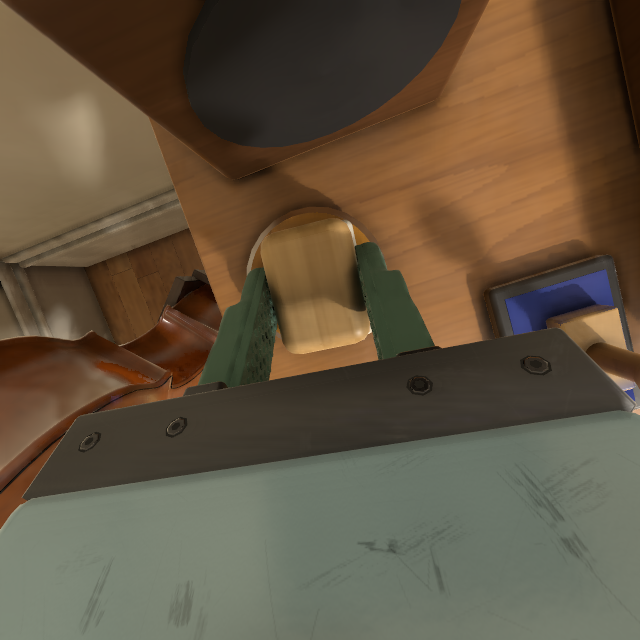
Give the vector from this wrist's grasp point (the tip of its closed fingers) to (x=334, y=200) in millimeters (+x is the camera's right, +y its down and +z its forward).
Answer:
(11, -49, 34)

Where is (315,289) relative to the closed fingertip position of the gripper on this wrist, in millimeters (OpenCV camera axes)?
(0, 10, -20)

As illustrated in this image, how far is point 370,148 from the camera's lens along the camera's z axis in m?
0.179

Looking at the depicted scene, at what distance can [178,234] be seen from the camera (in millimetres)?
1013

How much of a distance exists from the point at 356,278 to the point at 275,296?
3.6cm

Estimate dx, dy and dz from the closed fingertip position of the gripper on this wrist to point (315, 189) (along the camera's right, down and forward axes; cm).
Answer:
(0.0, -5.5, 3.5)

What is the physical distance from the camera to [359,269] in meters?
0.129

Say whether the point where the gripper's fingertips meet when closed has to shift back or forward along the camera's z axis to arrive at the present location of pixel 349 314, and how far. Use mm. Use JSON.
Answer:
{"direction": "back", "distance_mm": 20}

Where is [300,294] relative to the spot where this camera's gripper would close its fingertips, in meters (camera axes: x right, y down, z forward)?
(-0.006, 0.012, -0.019)

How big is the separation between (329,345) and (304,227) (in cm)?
5.1

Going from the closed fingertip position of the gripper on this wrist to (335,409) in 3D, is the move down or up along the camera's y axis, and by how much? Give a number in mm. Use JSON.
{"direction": "down", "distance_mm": 39}

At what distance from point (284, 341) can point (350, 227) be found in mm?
65

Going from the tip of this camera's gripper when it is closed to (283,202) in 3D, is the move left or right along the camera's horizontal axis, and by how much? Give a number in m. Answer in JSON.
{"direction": "left", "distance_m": 0.020}

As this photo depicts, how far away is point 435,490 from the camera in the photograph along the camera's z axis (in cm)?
4.4

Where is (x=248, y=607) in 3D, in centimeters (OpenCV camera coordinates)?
(-0.9, 3.6, 3.9)

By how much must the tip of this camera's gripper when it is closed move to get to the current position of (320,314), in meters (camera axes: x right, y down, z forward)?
(0.002, 0.020, -0.018)

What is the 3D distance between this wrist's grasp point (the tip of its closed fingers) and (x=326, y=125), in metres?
0.071

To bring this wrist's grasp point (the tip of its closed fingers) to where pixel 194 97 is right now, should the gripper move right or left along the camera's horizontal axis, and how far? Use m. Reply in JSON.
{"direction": "left", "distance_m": 0.039}

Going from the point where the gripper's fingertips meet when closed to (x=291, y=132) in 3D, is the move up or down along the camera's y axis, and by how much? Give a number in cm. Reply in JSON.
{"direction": "up", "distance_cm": 6.5}

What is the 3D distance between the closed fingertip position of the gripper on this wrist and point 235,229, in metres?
0.074
